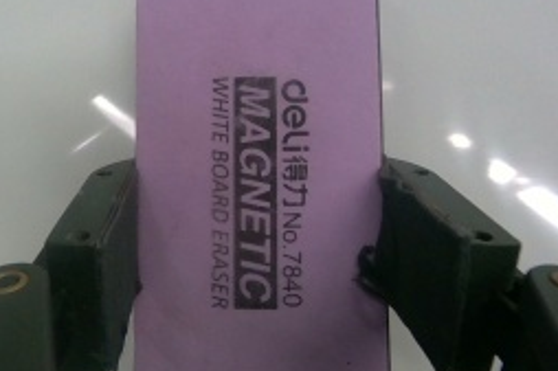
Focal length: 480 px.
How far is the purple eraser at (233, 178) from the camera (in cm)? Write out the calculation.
Real size: about 4.8 cm
Edges: (141, 178), (374, 178)
Apparent size = 374 - 141 = 233 px
Distance from the camera = focal length * real size / apparent size = 480 * 4.8 / 233 = 9.9 cm
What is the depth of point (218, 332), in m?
0.097
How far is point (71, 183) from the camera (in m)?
0.181
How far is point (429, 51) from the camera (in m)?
0.190
